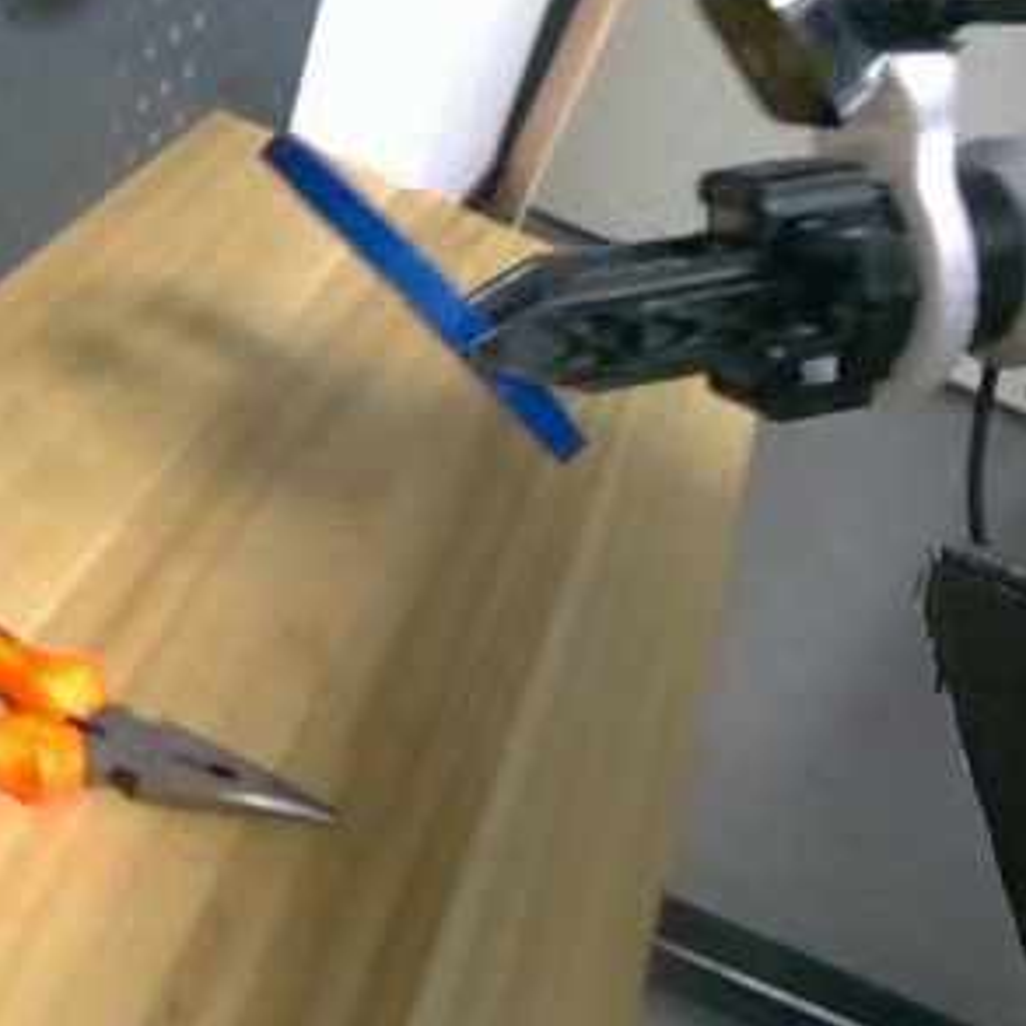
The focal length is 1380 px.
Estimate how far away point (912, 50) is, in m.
0.333
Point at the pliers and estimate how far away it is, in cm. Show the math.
Location: (61, 740)
Edge pixels: (2, 708), (333, 813)
Span in the image = √((333 − 2)² + (813 − 708)²) = 347 px
Real span ≈ 9.0 cm
Distance from the camera = focal length × real span ÷ span in the image = 1380 × 9.0 ÷ 347 = 35.8 cm
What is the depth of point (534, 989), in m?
0.345
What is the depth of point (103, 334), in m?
0.503
